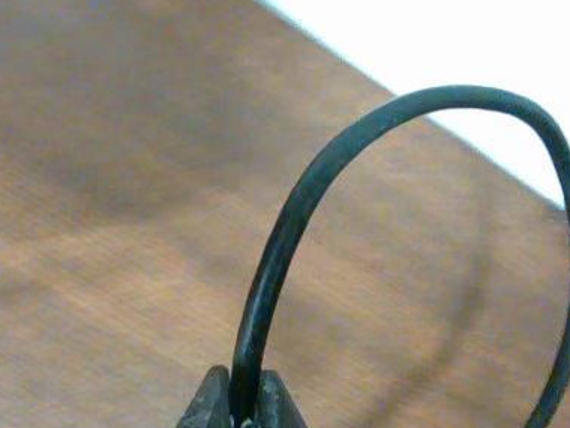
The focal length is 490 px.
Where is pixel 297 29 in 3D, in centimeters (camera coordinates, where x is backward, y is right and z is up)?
(-21.0, 0.5, 7.9)

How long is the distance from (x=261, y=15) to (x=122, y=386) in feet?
0.512

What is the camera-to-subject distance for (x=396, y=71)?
8.72 inches

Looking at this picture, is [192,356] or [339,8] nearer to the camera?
[192,356]

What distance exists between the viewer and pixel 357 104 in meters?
0.213

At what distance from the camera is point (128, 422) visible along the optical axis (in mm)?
160

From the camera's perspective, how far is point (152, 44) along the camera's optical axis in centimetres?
18.7

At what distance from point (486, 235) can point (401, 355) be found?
68 millimetres

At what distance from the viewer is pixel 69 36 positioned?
0.177m

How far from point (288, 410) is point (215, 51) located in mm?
157

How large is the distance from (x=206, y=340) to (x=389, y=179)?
0.101m

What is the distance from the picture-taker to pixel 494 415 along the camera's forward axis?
0.677 ft

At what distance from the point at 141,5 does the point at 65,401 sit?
0.490 ft

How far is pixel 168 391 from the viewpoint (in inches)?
6.53

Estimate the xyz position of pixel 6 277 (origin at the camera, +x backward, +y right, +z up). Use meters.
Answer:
(-0.156, -0.093, -0.021)

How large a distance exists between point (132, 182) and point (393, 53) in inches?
4.88

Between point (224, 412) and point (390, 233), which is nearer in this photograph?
point (224, 412)

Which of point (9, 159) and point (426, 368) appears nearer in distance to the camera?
point (9, 159)

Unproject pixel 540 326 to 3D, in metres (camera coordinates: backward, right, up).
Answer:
(-0.222, 0.112, -0.050)

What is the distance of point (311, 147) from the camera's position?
0.661ft

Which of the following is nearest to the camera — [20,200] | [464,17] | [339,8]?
[20,200]

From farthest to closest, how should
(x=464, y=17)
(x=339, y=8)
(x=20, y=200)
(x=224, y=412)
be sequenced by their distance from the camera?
1. (x=339, y=8)
2. (x=464, y=17)
3. (x=20, y=200)
4. (x=224, y=412)

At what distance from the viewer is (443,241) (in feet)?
0.702
